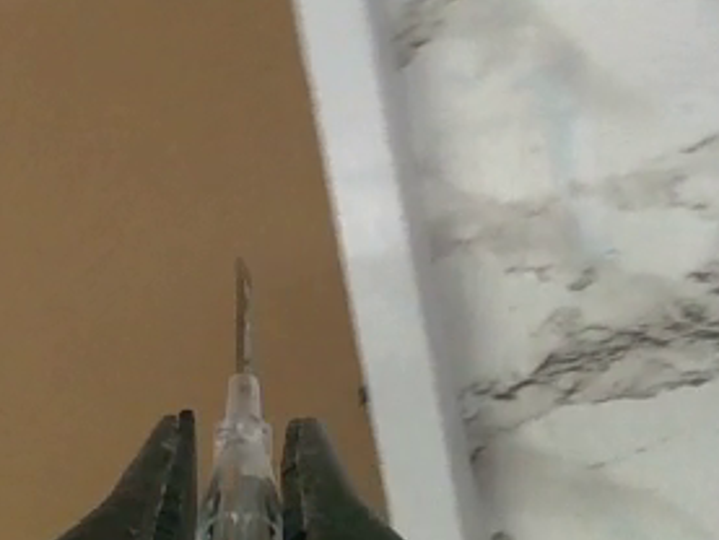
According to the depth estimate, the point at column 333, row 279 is twenty-six centimetres from the camera.
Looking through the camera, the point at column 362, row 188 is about twenty-six centimetres away.
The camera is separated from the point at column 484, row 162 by twenty-seven centimetres.
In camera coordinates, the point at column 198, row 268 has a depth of twenty-seven centimetres.
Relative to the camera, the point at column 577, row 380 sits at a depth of twenty-seven centimetres.
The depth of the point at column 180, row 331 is twenty-eight centimetres.
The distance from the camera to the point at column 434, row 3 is twenty-seven centimetres.
